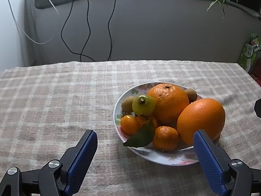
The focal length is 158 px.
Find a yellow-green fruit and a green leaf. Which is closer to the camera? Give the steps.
Yellow-green fruit: at (143, 104), depth ≈ 22.3 cm
Green leaf: at (140, 137), depth ≈ 20.1 cm
Depths: 20.1 < 22.3
Answer: green leaf
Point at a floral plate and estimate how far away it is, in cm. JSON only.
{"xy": [163, 156], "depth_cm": 20.3}
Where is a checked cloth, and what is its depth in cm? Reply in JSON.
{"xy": [45, 112], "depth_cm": 26.2}
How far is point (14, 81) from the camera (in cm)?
30.9
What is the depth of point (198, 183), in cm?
19.3
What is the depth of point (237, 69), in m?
0.492
